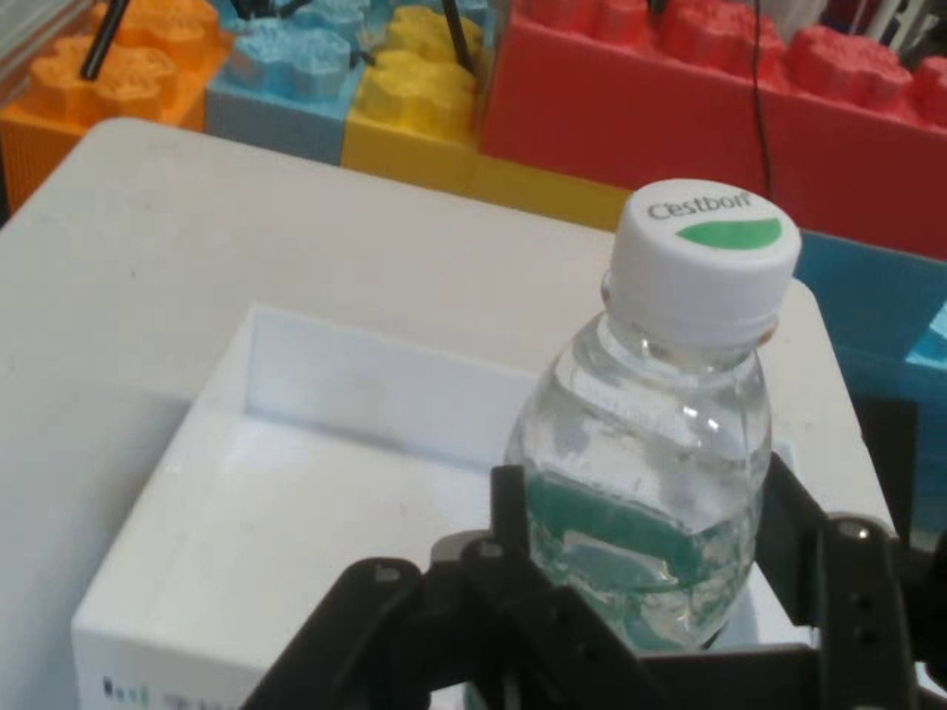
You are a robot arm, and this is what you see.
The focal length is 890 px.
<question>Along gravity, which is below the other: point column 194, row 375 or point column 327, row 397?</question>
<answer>Point column 194, row 375</answer>
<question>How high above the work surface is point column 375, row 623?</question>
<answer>10.9 in</answer>
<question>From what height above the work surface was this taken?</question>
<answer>15.1 in</answer>
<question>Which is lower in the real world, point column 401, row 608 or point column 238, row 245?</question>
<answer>Point column 238, row 245</answer>
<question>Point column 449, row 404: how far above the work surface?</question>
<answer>1.8 in</answer>
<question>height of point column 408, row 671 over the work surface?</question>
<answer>10.4 in</answer>
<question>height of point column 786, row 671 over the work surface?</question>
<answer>11.4 in</answer>
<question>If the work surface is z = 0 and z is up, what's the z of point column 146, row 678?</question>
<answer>2.2 in</answer>
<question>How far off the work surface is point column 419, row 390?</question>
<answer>2.0 in</answer>
